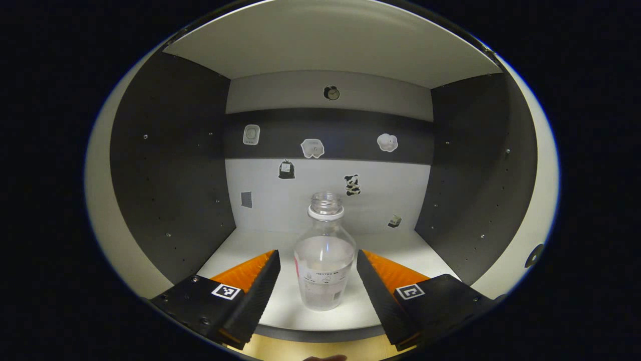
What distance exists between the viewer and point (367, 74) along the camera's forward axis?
0.815 ft

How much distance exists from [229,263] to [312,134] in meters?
0.32

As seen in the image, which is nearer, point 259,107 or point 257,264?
point 257,264

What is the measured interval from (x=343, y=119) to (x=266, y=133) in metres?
0.15

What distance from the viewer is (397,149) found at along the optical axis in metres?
0.29

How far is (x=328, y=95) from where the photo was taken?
10.53 inches

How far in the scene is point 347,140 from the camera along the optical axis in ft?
0.95

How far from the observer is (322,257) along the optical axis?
0.12 meters

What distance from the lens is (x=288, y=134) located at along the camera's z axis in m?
0.29

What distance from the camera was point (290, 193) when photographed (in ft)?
1.08

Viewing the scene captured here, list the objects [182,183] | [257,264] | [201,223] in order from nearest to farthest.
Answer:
1. [257,264]
2. [182,183]
3. [201,223]

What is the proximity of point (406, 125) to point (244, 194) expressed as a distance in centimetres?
39.2

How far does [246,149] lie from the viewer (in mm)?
306

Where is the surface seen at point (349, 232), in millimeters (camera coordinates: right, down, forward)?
(68, 129, 348)

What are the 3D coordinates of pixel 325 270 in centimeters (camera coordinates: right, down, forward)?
(0.5, 8.0, 11.2)

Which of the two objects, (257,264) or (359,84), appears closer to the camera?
(257,264)

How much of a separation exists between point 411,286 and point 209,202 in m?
0.33

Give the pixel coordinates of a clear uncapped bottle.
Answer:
[324, 255]
